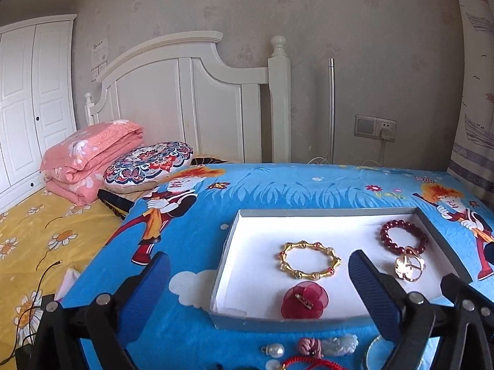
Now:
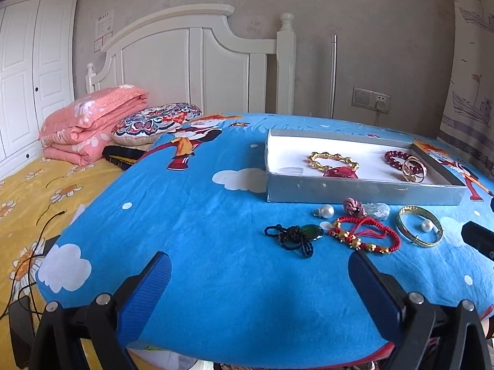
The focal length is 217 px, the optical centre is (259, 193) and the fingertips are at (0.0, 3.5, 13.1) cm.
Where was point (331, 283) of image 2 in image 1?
out of view
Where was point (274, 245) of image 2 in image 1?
out of view
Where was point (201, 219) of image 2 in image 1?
[150, 344]
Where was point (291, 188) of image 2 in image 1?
[238, 324]
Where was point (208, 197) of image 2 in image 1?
[161, 313]
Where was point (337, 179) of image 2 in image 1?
[290, 318]
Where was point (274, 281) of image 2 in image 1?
out of view
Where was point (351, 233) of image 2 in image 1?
out of view
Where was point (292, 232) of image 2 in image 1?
out of view
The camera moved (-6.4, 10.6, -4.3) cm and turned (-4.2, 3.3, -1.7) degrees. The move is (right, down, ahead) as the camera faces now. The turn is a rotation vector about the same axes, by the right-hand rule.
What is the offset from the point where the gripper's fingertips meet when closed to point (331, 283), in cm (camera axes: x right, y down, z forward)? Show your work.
In image 1: out of view, so can't triangulate
Depth by eye ≈ 14.0 cm
Right of the camera ≈ 5.1 cm
Down from the camera ≈ 6.5 cm
From the fingertips = (right, down, depth) - fingertips = (5.1, 6.5, 14.0) - (0.0, 3.5, 13.1) = (5.1, 3.0, 0.9) cm
Would the fingertips close on that exact spot? no
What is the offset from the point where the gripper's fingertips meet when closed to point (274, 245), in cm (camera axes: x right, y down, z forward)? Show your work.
In image 1: out of view, so can't triangulate
Depth by eye ≈ 17.3 cm
Right of the camera ≈ 1.2 cm
Down from the camera ≈ 4.3 cm
From the fingertips = (right, down, depth) - fingertips = (1.2, 4.3, 17.3) - (0.0, 3.5, 13.1) = (1.2, 0.8, 4.2) cm
Would the fingertips close on that exact spot? no
